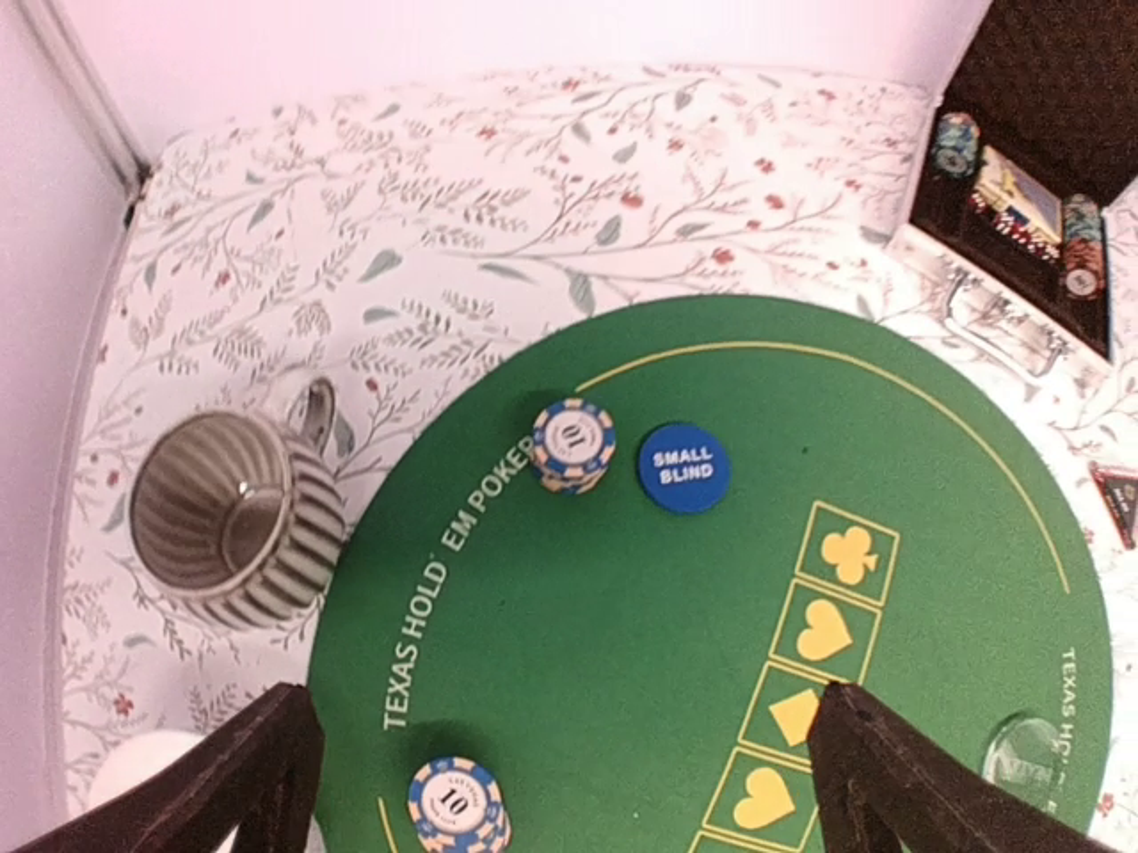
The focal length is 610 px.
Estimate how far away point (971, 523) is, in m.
0.302
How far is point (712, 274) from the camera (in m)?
0.369
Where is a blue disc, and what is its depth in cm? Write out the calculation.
Pixel: (685, 466)
Endpoints: (639, 468), (729, 468)
Span in the image = 729 − 639 = 90 px
True span ≈ 4.9 cm
Distance from the camera = focal length × true span ÷ span in the image = 610 × 4.9 ÷ 90 = 33.2 cm
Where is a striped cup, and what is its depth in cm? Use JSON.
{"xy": [235, 498], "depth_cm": 28.0}
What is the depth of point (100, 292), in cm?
39.4
